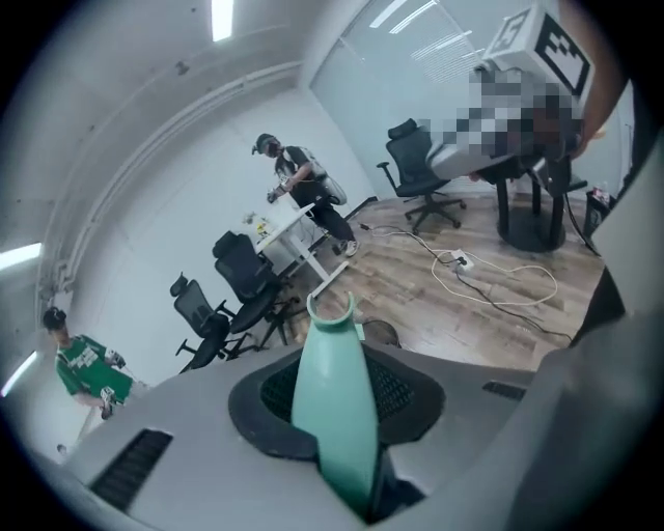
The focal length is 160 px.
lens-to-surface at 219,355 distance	1.2 meters
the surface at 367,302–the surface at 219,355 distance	1.5 meters
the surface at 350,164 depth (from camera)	2.5 meters
